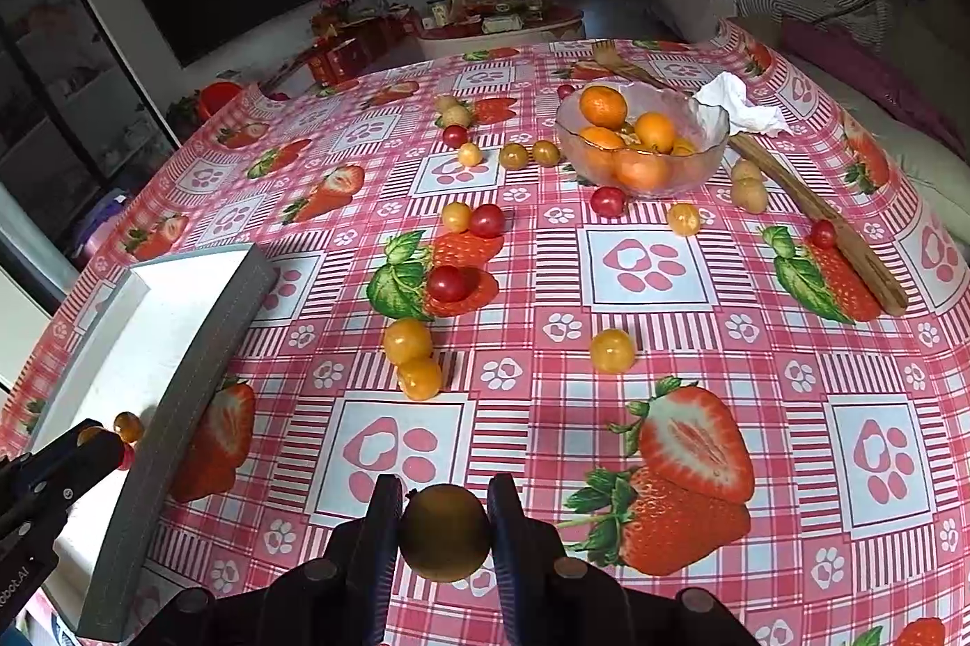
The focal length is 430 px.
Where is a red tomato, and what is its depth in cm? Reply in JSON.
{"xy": [446, 283], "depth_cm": 22.9}
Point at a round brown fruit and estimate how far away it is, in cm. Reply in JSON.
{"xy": [443, 529], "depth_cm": 10.3}
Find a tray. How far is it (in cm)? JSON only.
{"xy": [160, 343], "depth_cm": 30.4}
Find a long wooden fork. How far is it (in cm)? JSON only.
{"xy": [740, 142], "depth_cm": 24.9}
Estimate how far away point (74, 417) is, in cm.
30.0
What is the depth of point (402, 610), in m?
0.159
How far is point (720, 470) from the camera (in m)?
0.151
